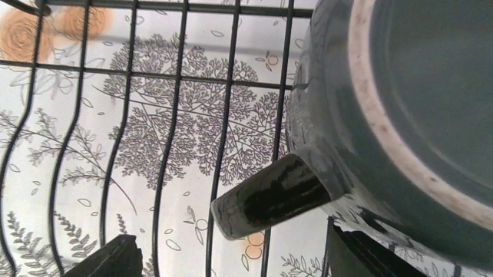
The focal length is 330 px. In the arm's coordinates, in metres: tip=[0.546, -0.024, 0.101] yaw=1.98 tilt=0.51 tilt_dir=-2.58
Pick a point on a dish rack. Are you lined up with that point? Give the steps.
Dish rack: pixel (289, 12)
Going straight down, the gripper lands at: (245, 243)
Offset right in the picture ≈ 0.020 m
Offset up in the picture ≈ 0.107 m
Picture right, in the arm's axes = (cos(yaw), sin(yaw)) = (cos(1.98), sin(1.98)) = (-0.398, 0.917)
Picture up, in the arm's axes = (-sin(yaw), cos(yaw)) = (-0.917, -0.398)
Move = offset right × picture right + offset up × picture up = 0.020 × (-0.398, 0.917) + 0.107 × (-0.917, -0.398) = (-0.106, -0.024) m
Target = tip + move = (0.546, -0.024) + (-0.106, -0.024) = (0.440, -0.048) m
Distance to move = √((-0.106)² + (-0.024)²) = 0.109 m
Lined up (within 0.02 m)? 0.109 ≥ 0.02, so no
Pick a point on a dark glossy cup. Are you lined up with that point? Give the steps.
Dark glossy cup: pixel (422, 112)
Going straight down, the gripper lands at: (245, 243)
Offset right in the picture ≈ 0.039 m
Offset up in the picture ≈ 0.035 m
Picture right, in the arm's axes = (cos(yaw), sin(yaw)) = (cos(1.98), sin(1.98)) = (-0.398, 0.917)
Picture up, in the arm's axes = (-sin(yaw), cos(yaw)) = (-0.917, -0.398)
Move = offset right × picture right + offset up × picture up = 0.039 × (-0.398, 0.917) + 0.035 × (-0.917, -0.398) = (-0.048, 0.022) m
Target = tip + move = (0.546, -0.024) + (-0.048, 0.022) = (0.498, -0.002) m
Distance to move = √((-0.048)² + 0.022²) = 0.053 m
Lined up (within 0.02 m)? 0.053 ≥ 0.02, so no
